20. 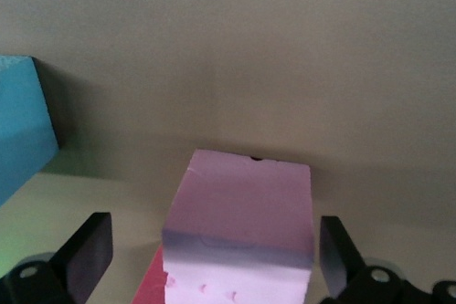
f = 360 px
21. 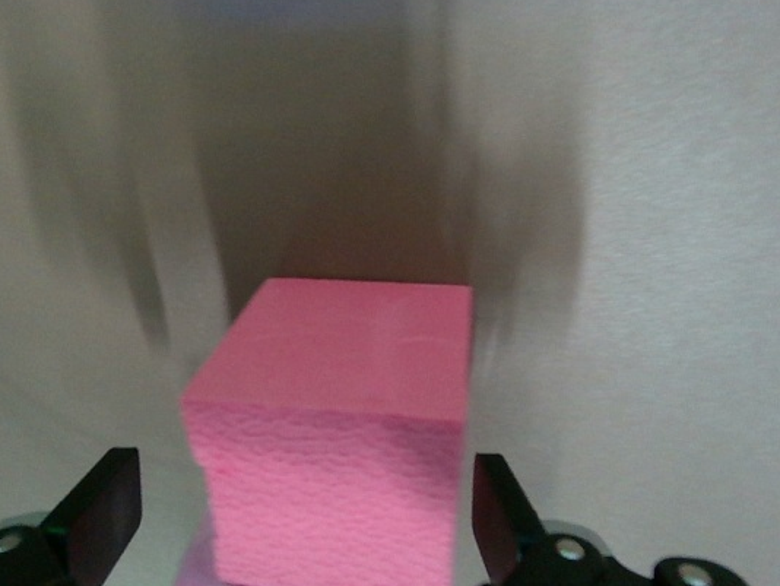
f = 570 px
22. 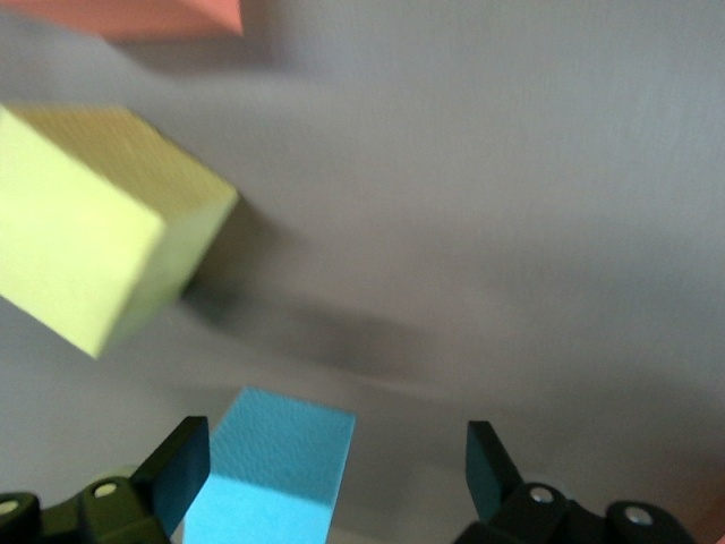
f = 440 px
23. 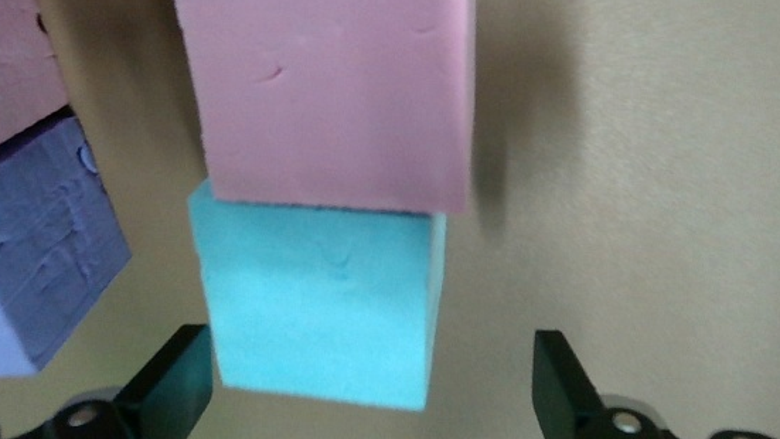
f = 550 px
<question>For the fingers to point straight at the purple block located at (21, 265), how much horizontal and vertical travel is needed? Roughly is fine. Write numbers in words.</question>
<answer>Eleven centimetres to the left, three centimetres up</answer>
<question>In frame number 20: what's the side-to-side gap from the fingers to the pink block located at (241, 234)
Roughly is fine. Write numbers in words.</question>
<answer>One centimetre to the right</answer>
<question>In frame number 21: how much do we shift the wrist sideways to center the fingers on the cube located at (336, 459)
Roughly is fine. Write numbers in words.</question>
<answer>One centimetre to the right</answer>
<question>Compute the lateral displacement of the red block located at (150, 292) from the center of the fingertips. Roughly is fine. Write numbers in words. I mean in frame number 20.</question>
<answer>Four centimetres to the left</answer>
